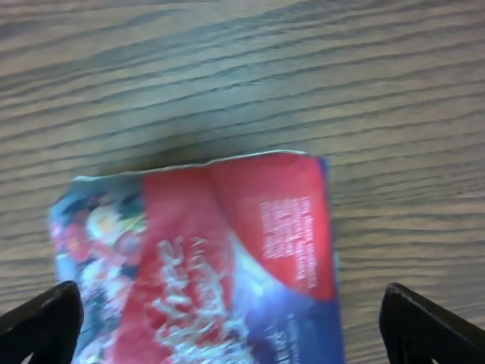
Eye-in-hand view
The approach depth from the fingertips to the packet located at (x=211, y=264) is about 32mm.
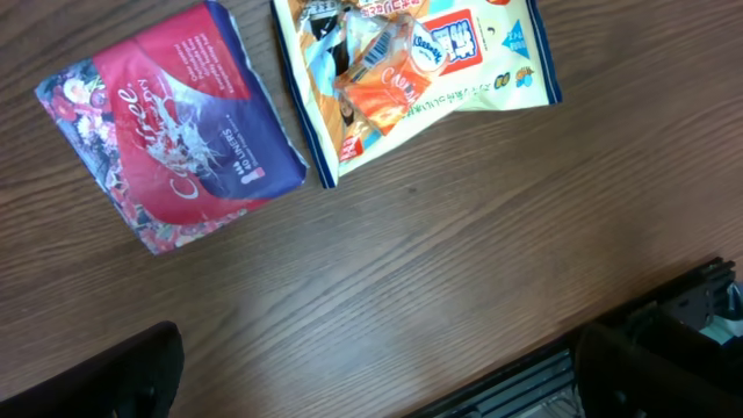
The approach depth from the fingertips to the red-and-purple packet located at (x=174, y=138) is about 163mm.
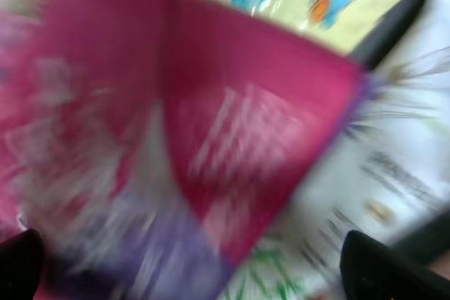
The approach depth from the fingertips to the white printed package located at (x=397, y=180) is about 30mm.
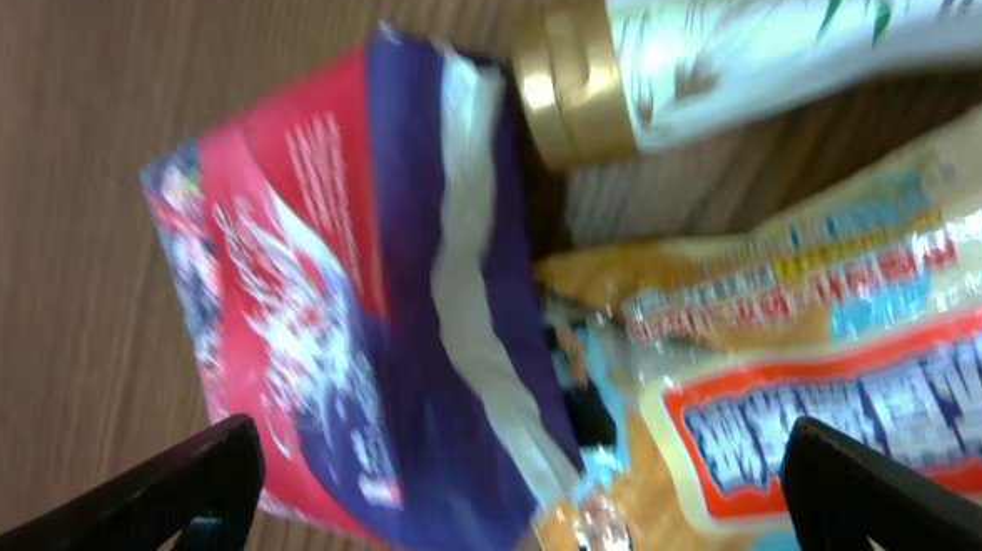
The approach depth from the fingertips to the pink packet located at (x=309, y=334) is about 49mm.
